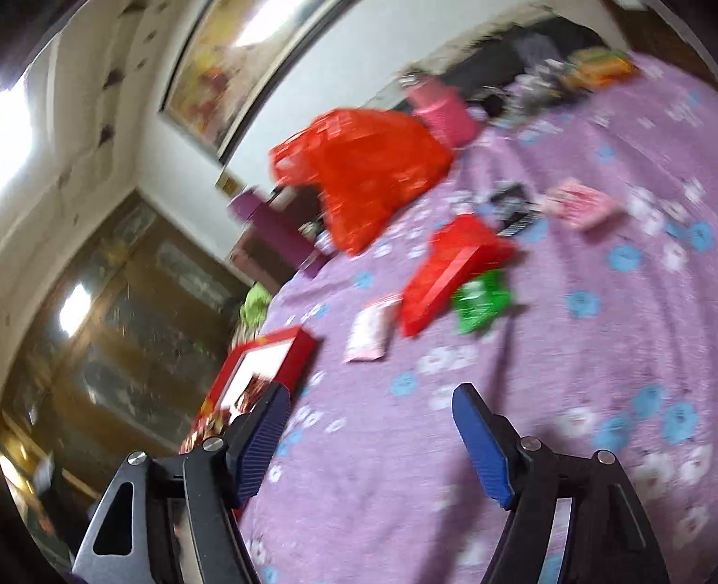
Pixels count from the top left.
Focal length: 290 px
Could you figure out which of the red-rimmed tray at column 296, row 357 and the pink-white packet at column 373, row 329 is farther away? It would be the red-rimmed tray.
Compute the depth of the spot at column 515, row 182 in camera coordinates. Close to 25.1 centimetres.
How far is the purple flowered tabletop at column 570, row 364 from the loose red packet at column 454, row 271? It comes to 11.4 centimetres.
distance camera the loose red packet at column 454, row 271 21.2 centimetres or so.
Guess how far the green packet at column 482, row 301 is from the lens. Maybe 18.4 centimetres.
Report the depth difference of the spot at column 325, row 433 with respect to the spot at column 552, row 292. Approximately 7.1 centimetres.
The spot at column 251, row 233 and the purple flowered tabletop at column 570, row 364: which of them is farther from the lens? The spot at column 251, row 233 is further away.
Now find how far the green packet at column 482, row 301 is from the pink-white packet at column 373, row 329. 11.1 centimetres
